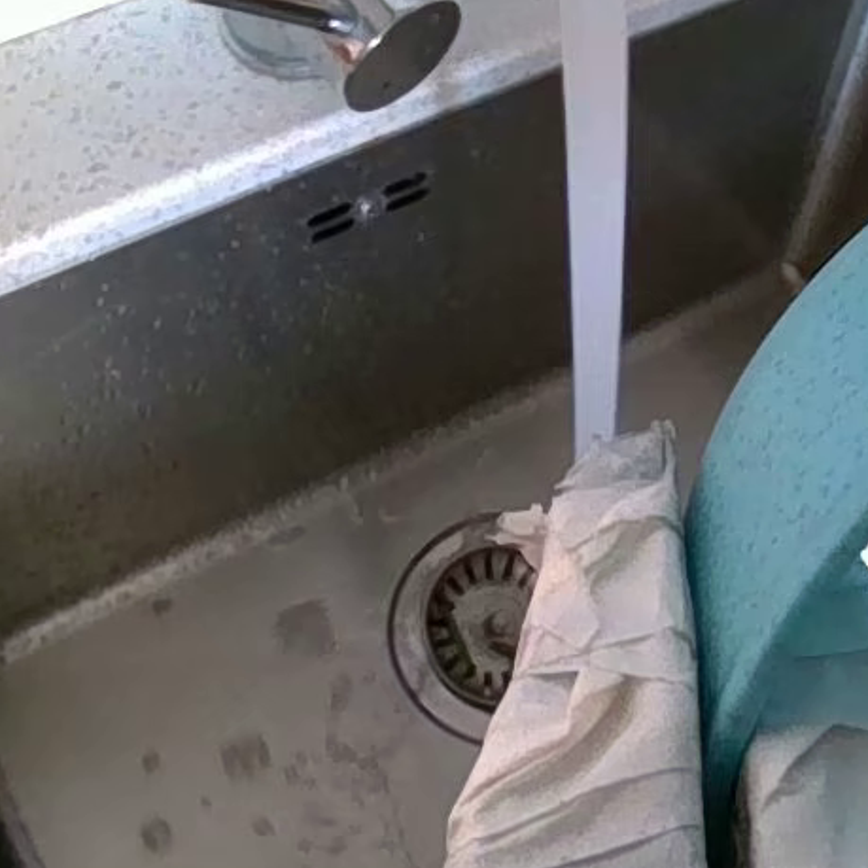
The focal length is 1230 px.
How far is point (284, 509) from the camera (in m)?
0.596
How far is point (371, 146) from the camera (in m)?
0.440
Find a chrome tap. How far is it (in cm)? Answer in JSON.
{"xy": [345, 10], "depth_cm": 35.9}
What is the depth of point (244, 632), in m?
0.574
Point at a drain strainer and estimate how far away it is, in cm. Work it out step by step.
Location: (462, 590)
Edges: (431, 719), (481, 517)
Apparent span = √((481 − 431)² + (719 − 517)²) = 208 px
True span ≈ 10.4 cm
Distance from the camera = focal length × true span ÷ apparent span = 1230 × 10.4 ÷ 208 = 61.5 cm
